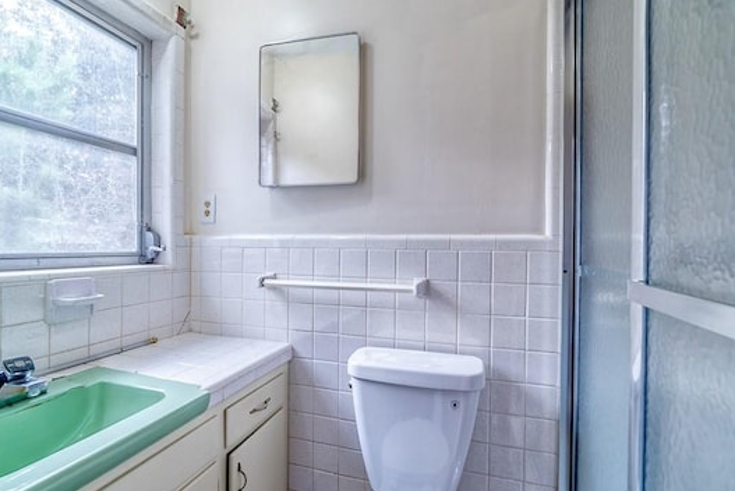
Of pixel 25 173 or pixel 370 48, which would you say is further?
pixel 370 48

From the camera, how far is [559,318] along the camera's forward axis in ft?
3.85

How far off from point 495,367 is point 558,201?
622 mm

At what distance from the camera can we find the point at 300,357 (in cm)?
144

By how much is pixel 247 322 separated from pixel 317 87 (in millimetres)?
1041

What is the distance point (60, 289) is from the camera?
1115 millimetres

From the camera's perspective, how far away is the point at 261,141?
1.52m

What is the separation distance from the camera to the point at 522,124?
1.24 meters

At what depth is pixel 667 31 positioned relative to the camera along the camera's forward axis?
0.59m

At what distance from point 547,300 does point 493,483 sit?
69cm

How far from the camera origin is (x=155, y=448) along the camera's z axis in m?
0.84

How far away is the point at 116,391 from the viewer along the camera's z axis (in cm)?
105

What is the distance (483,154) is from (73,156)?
149 centimetres

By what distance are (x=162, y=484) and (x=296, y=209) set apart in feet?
3.26

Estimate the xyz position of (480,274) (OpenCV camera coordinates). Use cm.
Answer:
(41, 11, 125)

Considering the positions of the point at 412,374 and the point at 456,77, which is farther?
the point at 456,77

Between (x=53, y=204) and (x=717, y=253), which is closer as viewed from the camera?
(x=717, y=253)

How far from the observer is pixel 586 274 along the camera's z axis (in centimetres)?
107

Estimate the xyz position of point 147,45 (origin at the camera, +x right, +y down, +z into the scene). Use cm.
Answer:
(-98, -89, 158)

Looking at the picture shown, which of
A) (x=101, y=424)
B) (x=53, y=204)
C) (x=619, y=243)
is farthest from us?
(x=53, y=204)

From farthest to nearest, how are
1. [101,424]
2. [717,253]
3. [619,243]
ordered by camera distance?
[101,424] → [619,243] → [717,253]

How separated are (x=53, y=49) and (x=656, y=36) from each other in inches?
68.6

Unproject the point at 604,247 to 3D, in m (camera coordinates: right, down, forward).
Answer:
(0.64, 0.01, 0.93)
